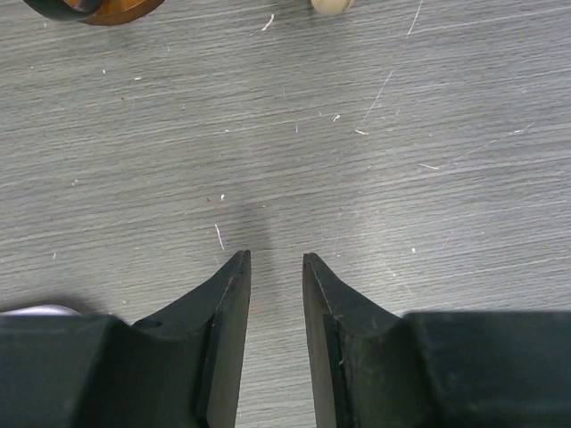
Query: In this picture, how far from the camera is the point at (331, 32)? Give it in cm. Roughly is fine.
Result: 22 centimeters
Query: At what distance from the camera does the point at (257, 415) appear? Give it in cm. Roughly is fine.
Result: 22 centimeters
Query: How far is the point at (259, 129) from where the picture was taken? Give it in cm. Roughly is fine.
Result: 22 centimeters
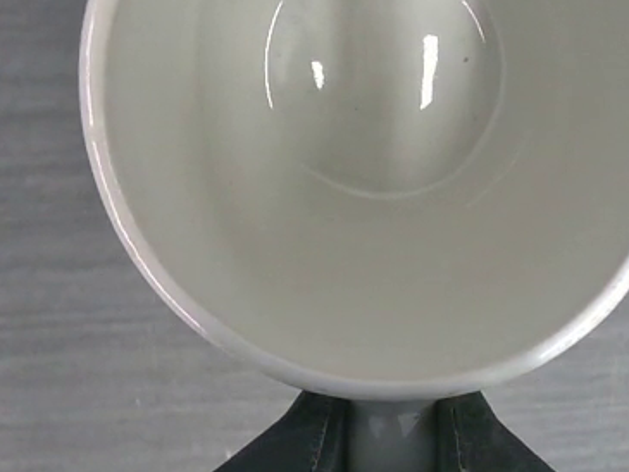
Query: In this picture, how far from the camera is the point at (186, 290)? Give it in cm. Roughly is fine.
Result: 9 centimeters
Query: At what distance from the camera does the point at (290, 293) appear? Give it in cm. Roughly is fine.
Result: 11 centimeters
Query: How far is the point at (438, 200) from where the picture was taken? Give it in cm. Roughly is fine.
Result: 13 centimeters
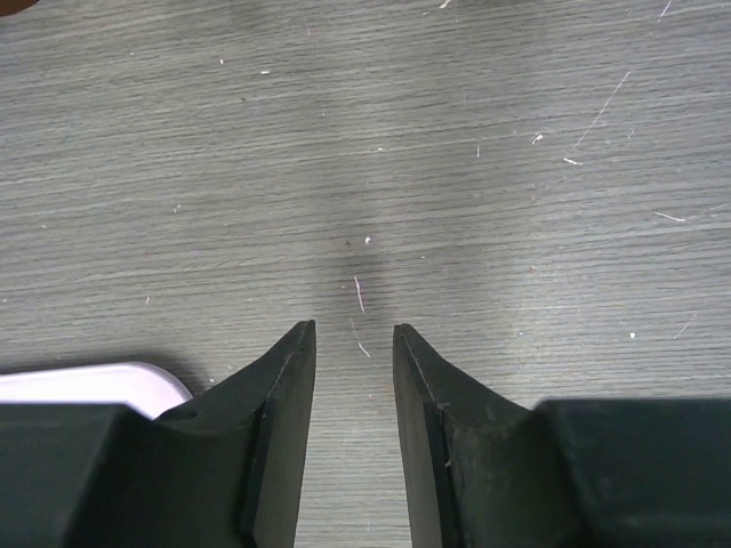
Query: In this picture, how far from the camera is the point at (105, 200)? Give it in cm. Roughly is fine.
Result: 22 centimeters
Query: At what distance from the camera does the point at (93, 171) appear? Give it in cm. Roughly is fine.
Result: 22 centimeters
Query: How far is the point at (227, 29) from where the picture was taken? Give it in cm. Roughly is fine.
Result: 21 centimeters
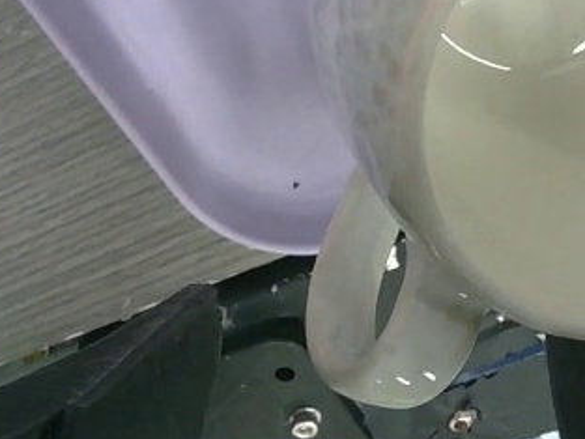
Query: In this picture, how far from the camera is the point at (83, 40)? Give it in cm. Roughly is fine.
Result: 17 centimeters
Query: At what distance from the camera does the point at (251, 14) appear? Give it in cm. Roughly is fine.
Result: 17 centimeters
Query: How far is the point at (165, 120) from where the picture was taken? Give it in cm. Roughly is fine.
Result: 18 centimeters
